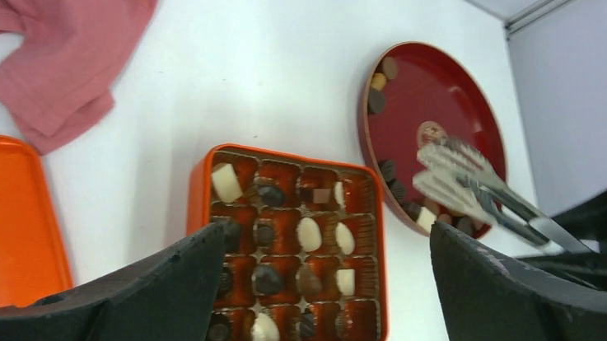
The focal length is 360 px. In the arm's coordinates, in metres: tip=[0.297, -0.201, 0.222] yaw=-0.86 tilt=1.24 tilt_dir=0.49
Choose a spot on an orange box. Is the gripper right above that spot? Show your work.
Orange box: pixel (350, 316)
Spot straight below the gripper: (198, 263)
Offset right in the picture: about 0.142 m
Offset up in the picture: about -0.048 m
Picture right, in the arm's axes = (cos(yaw), sin(yaw)) = (cos(-0.86), sin(-0.86)) = (0.652, -0.758)
Picture up, in the arm's axes = (-sin(yaw), cos(yaw)) = (0.758, 0.652)
Move = offset right * picture right + offset up * picture up = 0.142 * (0.652, -0.758) + (-0.048) * (0.758, 0.652) = (0.056, -0.139) m
Target = tip + move = (0.297, -0.201) + (0.056, -0.139) = (0.353, -0.340) m
Length of the move = sqrt(0.056^2 + (-0.139)^2) = 0.150 m
Lined up (within 0.02 m)? 0.150 >= 0.02, so no
